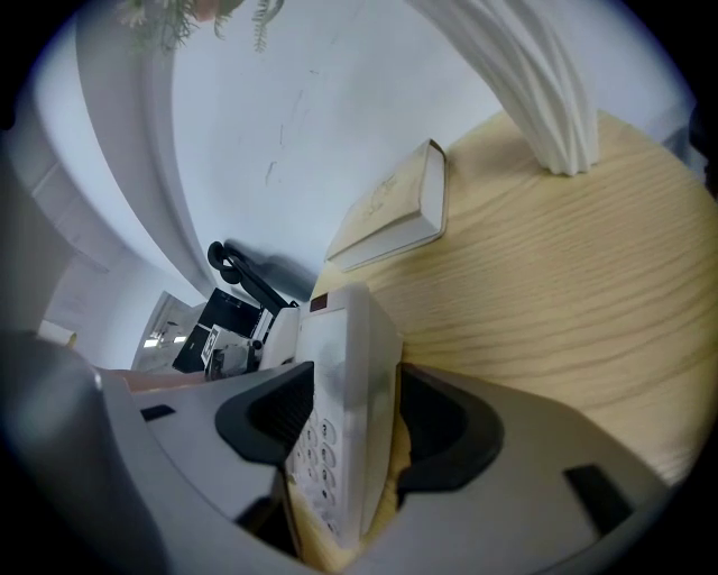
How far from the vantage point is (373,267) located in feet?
0.814

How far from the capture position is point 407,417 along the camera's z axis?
77 millimetres

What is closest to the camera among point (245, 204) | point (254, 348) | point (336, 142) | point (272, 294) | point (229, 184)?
point (254, 348)

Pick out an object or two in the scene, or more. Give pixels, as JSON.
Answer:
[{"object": "telephone", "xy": [341, 392]}]

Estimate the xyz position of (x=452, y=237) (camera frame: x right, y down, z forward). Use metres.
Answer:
(0.090, -0.045, 0.147)

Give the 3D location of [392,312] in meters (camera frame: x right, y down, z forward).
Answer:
(0.035, 0.030, 0.176)

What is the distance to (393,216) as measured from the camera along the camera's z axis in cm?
16.6

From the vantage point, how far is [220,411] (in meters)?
0.037

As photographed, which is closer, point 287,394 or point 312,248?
point 287,394

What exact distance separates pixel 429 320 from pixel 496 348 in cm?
5.8

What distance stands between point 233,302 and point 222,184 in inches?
54.88

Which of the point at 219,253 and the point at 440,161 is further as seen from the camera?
the point at 219,253

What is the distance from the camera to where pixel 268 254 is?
2.223ft

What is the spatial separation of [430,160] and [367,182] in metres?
0.168

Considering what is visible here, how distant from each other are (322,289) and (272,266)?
0.503 metres

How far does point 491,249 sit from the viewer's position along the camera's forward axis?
109 millimetres

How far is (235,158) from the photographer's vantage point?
30.4 centimetres

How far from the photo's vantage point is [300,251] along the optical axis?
23.48 inches
